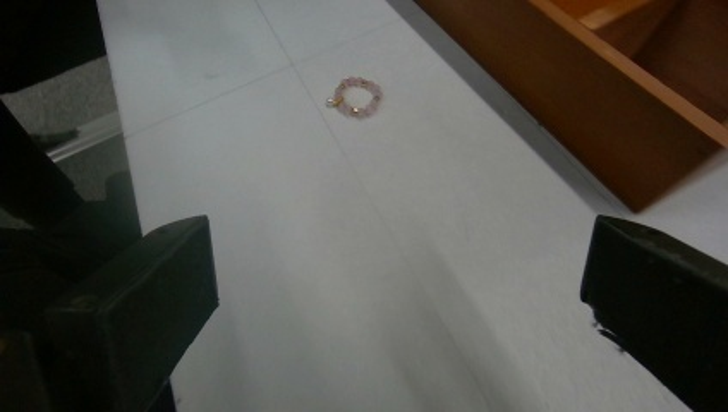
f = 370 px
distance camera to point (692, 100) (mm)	172
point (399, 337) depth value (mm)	150
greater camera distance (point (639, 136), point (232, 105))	point (232, 105)
